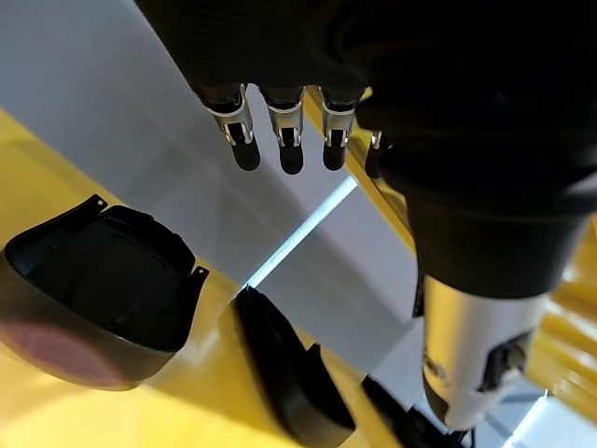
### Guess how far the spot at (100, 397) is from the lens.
~181 millimeters

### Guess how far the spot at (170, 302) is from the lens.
~284 millimeters

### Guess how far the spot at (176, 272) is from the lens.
~343 millimeters

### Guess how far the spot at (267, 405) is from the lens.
~309 millimeters

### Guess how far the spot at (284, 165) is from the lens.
~200 millimeters

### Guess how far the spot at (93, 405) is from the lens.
~173 millimeters

